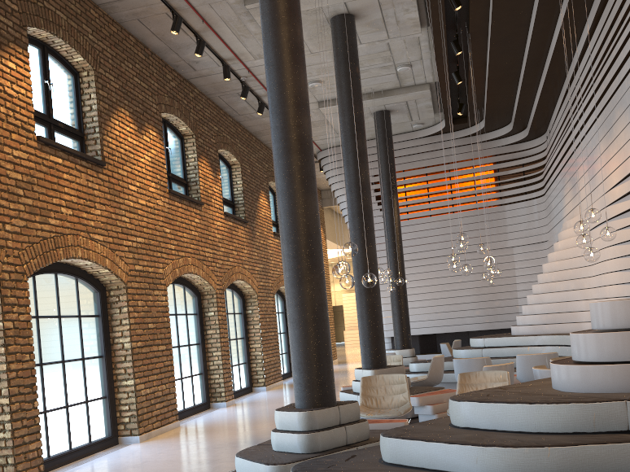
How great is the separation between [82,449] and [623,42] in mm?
8096

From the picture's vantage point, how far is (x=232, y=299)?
15.8 metres

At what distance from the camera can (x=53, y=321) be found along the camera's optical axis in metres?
8.66

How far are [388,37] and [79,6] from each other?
5.01 m

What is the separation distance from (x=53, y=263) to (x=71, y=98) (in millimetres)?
2654

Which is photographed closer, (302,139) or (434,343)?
(302,139)

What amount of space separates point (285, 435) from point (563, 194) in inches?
385

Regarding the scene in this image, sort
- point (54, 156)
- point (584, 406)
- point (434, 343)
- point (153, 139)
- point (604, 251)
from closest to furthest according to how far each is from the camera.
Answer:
point (584, 406) < point (54, 156) < point (604, 251) < point (153, 139) < point (434, 343)

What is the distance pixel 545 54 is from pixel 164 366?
8147 millimetres

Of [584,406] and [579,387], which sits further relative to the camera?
[579,387]

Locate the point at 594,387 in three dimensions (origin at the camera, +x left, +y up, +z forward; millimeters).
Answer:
(-1615, -881, 4188)

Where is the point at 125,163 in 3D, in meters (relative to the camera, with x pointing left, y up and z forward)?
(2.76, 1.06, 10.49)

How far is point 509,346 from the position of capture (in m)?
12.8

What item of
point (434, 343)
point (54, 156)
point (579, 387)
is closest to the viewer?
point (579, 387)

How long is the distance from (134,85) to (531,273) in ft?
35.3

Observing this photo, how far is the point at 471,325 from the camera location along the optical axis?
722 inches

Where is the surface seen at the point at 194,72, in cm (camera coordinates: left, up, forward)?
(218, 292, 1323)

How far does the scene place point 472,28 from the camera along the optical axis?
12.1m

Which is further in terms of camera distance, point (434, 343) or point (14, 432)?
point (434, 343)

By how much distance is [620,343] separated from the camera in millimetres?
4178

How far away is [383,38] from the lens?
40.3 ft

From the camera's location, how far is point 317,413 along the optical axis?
608 cm

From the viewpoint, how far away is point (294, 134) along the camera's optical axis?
651 centimetres
